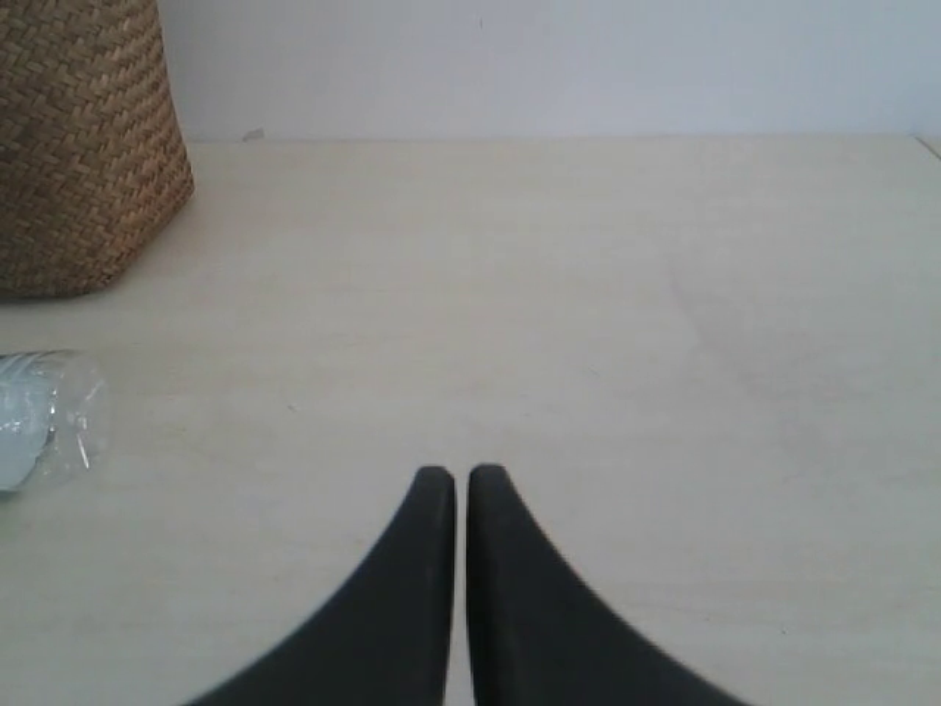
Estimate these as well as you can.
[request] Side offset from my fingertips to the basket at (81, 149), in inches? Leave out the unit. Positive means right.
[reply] -8.9
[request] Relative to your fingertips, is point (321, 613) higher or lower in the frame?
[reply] lower
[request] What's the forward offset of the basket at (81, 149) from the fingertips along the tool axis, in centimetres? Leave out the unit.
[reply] 34.6
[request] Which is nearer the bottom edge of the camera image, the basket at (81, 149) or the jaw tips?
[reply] the jaw tips
